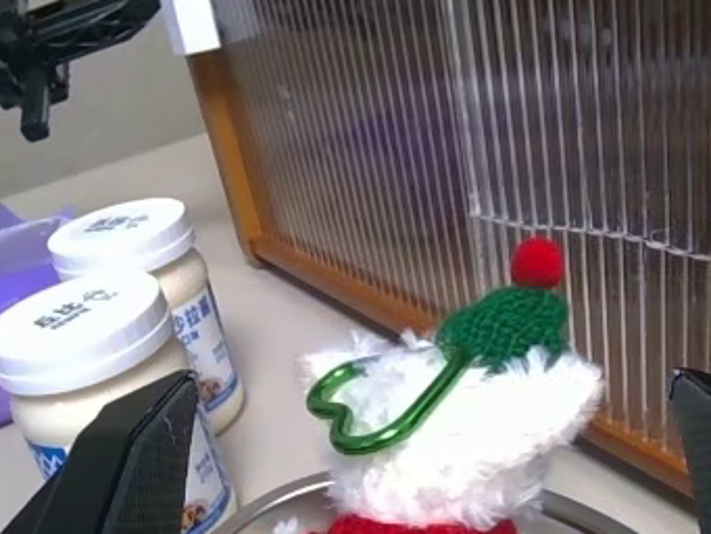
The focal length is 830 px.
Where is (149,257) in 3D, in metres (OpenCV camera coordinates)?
(-0.079, -0.003, 0.321)

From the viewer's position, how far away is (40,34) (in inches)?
16.93

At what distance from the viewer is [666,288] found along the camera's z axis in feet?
0.779

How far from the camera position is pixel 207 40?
1.473 ft

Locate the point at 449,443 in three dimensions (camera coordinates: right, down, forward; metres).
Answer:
(0.021, 0.039, 0.178)

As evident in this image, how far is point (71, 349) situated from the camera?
0.244 meters

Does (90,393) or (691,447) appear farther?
(90,393)

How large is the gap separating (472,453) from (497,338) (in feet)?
0.098

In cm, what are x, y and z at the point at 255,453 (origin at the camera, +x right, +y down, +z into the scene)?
(-4.2, 7.9, 34.3)

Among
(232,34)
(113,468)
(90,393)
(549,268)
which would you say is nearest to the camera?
(113,468)

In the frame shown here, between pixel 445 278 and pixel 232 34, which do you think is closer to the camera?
pixel 445 278

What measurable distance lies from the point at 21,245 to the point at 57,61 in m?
0.101

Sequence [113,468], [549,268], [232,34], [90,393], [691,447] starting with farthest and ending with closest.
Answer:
[232,34] → [90,393] → [549,268] → [691,447] → [113,468]

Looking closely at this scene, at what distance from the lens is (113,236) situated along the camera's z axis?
0.327 m

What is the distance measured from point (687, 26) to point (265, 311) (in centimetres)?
30.2

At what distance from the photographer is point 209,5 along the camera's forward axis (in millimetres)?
444

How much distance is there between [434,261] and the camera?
34.8cm

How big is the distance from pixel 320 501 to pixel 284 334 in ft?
0.657

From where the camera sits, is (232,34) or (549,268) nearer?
(549,268)

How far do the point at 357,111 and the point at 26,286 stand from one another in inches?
6.78

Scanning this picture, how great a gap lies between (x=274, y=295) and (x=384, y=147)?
0.536 feet

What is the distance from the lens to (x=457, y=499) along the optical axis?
17.6 centimetres

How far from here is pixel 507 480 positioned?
7.15 inches
